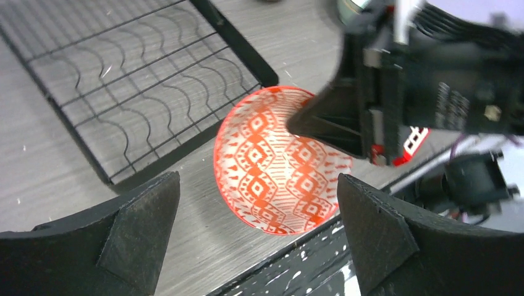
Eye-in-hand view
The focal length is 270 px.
The patterned bowl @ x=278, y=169: nearer than 18 cm to the end effector's fingertips? Return JSON.
=> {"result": true}
Fingertips to the dish rack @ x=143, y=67: how far? Measure in cm. Return JSON.
=> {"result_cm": 38}
